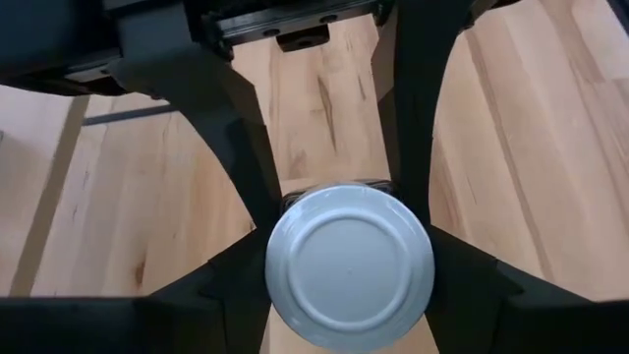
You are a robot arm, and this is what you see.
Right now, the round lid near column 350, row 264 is 1.1 inches from the gripper tips.
